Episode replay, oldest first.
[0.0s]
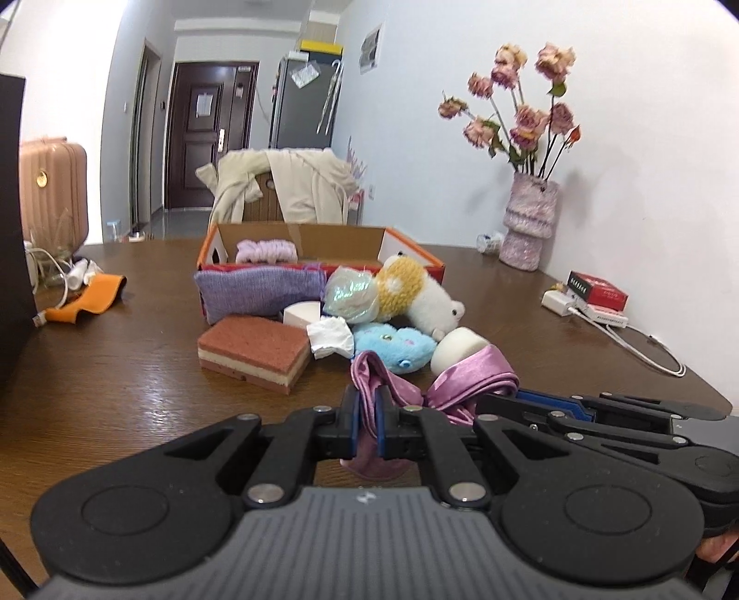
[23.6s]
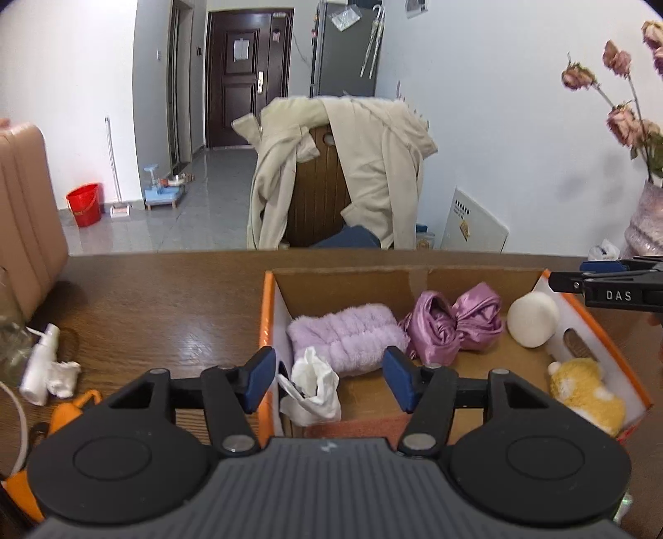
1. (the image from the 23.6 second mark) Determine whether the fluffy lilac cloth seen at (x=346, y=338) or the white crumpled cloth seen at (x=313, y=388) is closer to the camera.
The white crumpled cloth.
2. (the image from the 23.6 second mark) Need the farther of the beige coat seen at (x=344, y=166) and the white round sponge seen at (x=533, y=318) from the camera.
The beige coat.
